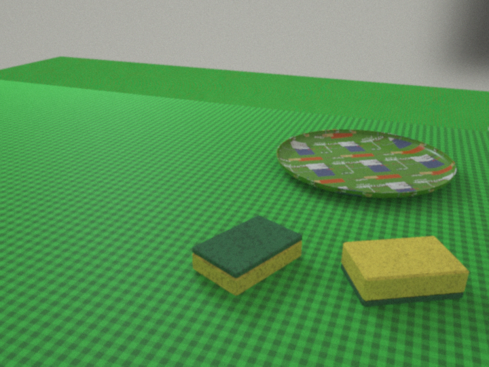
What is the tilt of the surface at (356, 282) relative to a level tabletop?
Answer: about 89 degrees
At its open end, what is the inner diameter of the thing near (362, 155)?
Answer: about 260 millimeters
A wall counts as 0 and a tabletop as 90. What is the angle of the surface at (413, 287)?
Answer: about 0 degrees
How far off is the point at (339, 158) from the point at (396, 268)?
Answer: about 339 millimeters
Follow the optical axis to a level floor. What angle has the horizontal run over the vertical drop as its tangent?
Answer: about 66 degrees
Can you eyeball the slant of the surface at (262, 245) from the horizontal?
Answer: about 0 degrees
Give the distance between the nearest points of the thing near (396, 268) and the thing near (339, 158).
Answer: about 122 millimeters
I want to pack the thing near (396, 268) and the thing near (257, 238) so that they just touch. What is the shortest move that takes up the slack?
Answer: about 43 millimeters
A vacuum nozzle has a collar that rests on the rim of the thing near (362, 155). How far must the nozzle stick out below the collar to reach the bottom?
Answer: about 15 millimeters
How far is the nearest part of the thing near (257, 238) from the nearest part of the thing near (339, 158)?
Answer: about 130 millimeters
